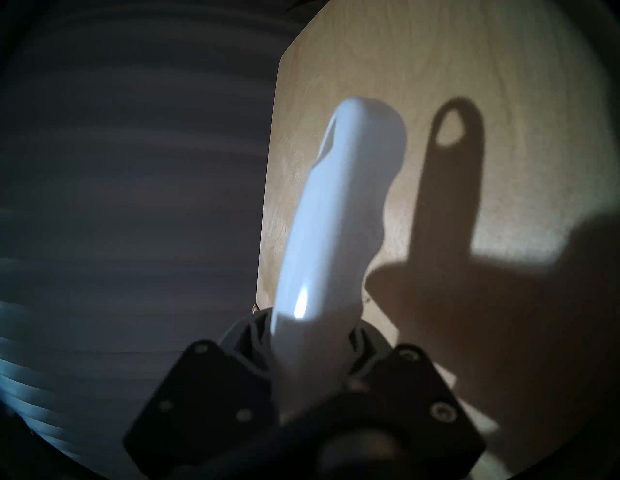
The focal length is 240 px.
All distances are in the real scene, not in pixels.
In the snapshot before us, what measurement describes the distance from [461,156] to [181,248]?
1023mm

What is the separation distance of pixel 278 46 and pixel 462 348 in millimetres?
1011

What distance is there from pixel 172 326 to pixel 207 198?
0.62 metres

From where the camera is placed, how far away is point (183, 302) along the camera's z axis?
39.56 inches

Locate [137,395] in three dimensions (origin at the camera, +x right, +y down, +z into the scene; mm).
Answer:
(-887, 830, 1034)

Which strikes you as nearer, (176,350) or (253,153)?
(253,153)

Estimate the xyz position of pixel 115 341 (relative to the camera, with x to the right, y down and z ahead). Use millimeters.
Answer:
(-874, 472, 931)

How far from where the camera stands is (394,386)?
0.198ft

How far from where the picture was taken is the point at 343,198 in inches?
2.69

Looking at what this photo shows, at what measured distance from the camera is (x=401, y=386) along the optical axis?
0.198ft

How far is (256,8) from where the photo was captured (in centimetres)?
67.9

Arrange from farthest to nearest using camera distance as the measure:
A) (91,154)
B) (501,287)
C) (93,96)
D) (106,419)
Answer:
(106,419) > (91,154) > (93,96) > (501,287)

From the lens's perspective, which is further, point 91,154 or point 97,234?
point 97,234

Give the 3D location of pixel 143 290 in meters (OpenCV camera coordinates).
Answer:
(-0.690, 0.221, 0.923)

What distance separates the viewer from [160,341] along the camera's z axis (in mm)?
1013

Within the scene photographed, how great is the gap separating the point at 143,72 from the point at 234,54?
0.31 meters

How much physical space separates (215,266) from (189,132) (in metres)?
0.54

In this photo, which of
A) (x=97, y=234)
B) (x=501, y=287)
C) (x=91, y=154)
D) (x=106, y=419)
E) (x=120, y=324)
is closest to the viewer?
(x=501, y=287)

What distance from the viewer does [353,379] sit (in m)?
0.06

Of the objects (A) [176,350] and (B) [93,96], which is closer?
(B) [93,96]

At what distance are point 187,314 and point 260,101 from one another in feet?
3.12

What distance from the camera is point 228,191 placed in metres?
0.91

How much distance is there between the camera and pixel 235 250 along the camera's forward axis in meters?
1.01
